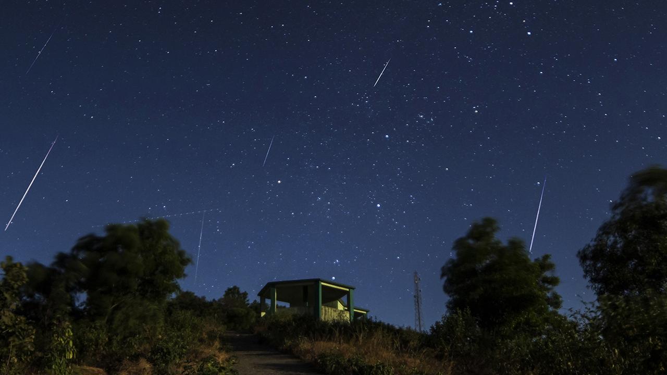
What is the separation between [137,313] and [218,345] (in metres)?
2.52

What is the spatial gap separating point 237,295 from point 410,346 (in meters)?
35.4

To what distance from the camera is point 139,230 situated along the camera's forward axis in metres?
14.1

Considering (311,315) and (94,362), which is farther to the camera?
(311,315)

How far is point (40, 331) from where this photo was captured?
9.17m

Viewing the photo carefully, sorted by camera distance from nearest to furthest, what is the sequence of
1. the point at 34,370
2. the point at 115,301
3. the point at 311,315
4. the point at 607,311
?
the point at 607,311 < the point at 34,370 < the point at 115,301 < the point at 311,315

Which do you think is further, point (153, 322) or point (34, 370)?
point (153, 322)

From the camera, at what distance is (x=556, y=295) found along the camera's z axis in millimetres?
26344

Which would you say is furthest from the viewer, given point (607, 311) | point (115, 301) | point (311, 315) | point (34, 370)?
point (311, 315)

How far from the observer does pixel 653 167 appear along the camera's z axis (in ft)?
56.0

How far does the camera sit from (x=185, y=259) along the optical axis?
15.0 meters

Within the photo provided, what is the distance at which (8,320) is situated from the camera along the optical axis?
268 inches

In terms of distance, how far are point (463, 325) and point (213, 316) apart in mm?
19301

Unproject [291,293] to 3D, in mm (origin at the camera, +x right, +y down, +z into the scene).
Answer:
(-3026, 7555, 33625)

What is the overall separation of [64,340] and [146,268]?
200 inches

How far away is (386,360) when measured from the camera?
1088 centimetres

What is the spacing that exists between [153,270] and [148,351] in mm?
3111

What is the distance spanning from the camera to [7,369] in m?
7.36

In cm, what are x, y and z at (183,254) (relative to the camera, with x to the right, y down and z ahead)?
(-473, 213, 1490)

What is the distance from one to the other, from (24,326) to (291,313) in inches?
812

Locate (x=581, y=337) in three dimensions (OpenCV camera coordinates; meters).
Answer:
(4.68, 2.83, 8.89)

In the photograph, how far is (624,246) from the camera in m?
18.3

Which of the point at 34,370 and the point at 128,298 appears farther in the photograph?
the point at 128,298
